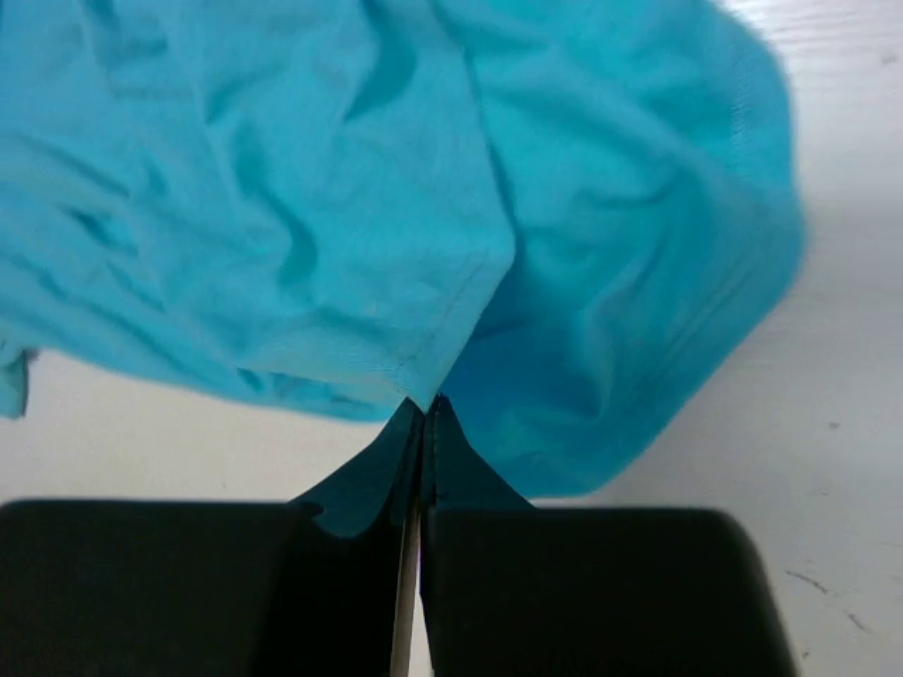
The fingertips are 76 mm off the table.
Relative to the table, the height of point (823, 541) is 0 mm.
